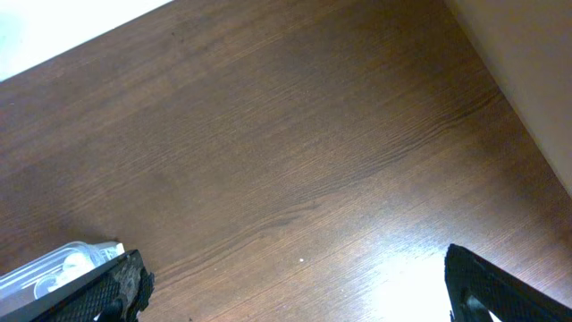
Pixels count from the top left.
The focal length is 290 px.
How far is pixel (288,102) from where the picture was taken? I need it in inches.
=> I'd estimate 18.8 in.
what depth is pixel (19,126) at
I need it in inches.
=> Estimated at 18.1 in.
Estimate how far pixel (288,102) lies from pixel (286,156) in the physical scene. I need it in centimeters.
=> They're about 8.9 cm apart.
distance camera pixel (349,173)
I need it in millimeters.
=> 465 mm from the camera.
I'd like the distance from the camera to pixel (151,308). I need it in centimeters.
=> I'd say 42.9 cm.
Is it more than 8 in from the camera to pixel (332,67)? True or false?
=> true
